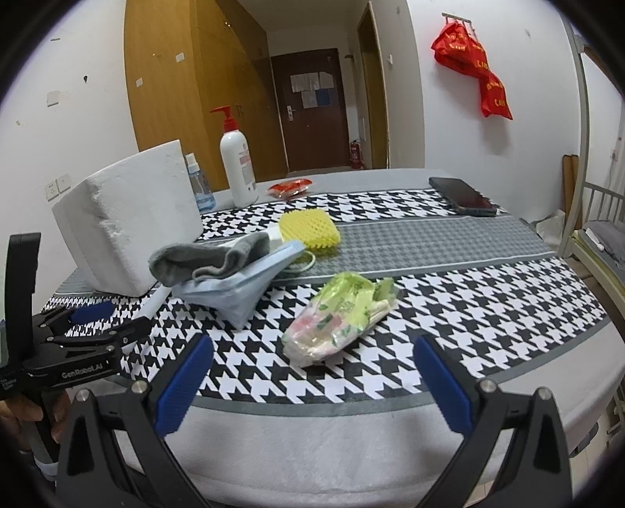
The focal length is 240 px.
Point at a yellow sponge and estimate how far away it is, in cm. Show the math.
Pixel: (313, 226)
Opposite edges: (280, 232), (336, 227)
Apparent size = √((336 − 280)² + (232 − 227)²) = 56 px
Real size ≈ 6.5 cm
Distance = focal length × real size ÷ apparent size = 240 × 6.5 ÷ 56 = 27.9 cm
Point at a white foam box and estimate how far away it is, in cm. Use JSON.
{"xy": [135, 207], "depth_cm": 22.0}
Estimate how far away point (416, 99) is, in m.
1.035
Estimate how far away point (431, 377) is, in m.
0.085
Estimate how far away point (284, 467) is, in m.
0.095
